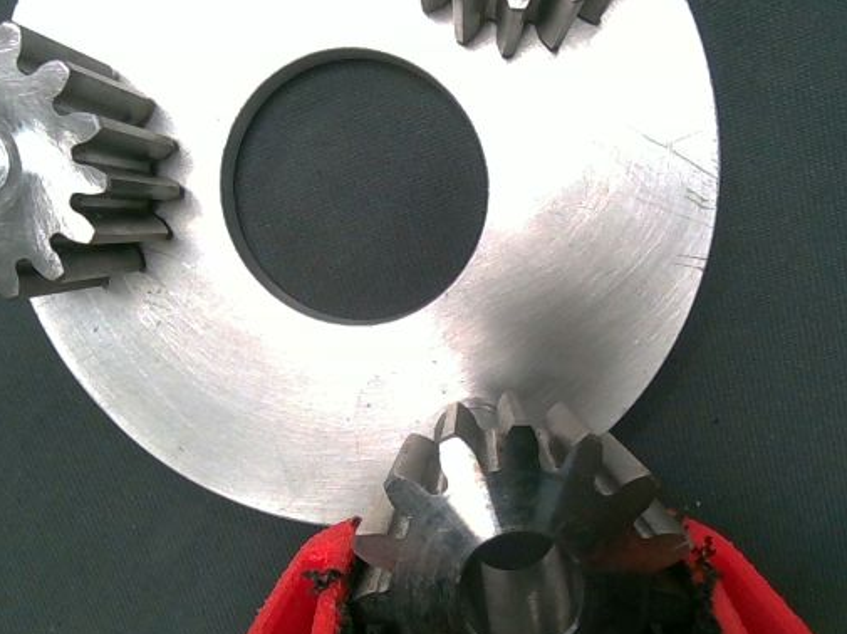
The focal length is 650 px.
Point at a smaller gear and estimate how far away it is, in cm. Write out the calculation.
Position in the image: (36, 185)
Opposite edges: (46, 39), (46, 292)
Apparent size = 292 - 39 = 253 px
Physical size ≈ 3.9 cm
Distance = focal length * physical size / apparent size = 650 * 3.9 / 253 = 10.0 cm
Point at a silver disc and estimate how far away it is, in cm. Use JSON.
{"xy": [285, 408], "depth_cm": 13.1}
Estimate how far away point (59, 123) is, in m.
0.093
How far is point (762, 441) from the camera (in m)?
0.140
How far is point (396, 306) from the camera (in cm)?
13.2
